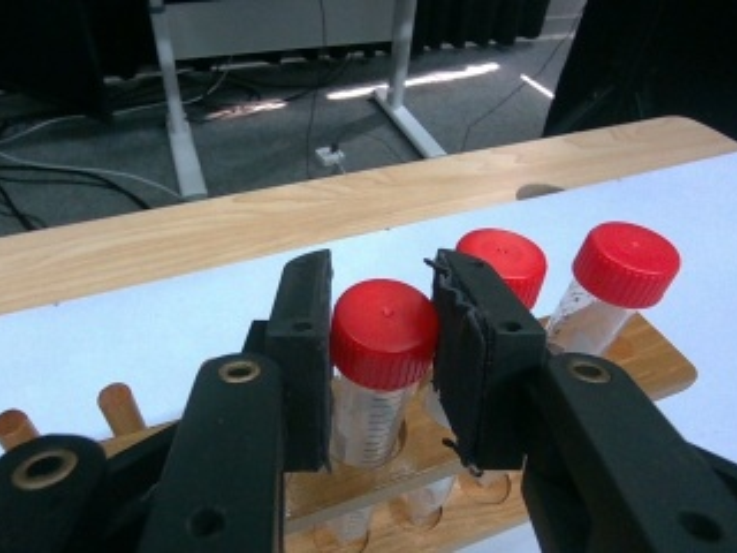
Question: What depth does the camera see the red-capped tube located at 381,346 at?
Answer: 8.3 centimetres

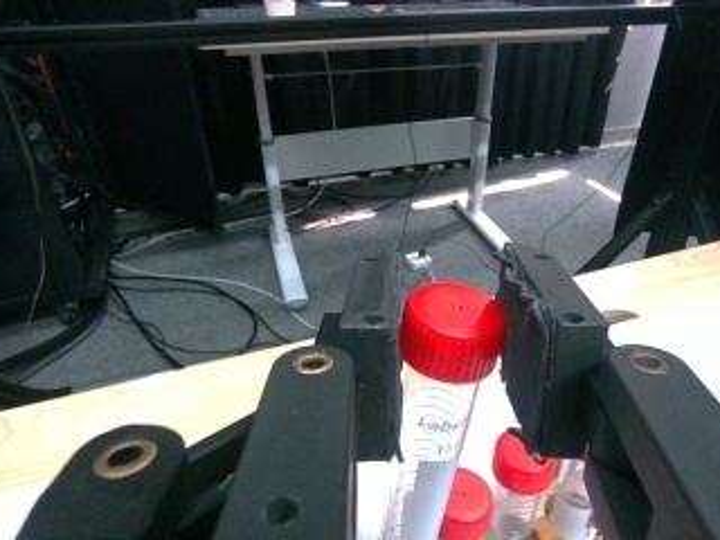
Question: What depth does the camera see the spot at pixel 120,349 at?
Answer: 136.2 centimetres

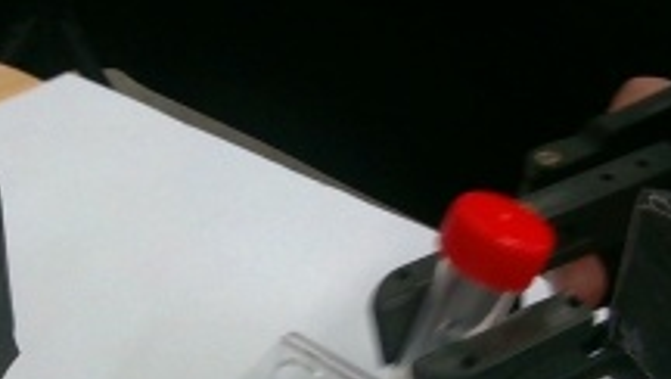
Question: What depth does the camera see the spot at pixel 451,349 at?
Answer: 14.7 centimetres

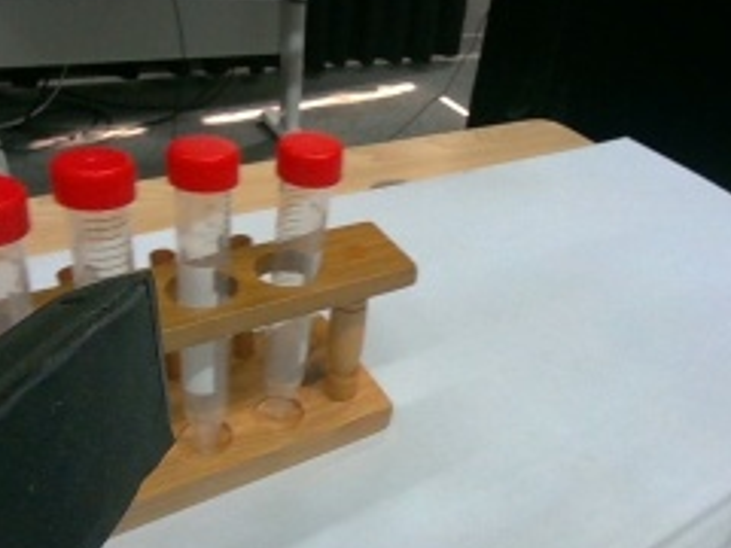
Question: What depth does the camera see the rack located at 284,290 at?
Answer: 22.6 centimetres

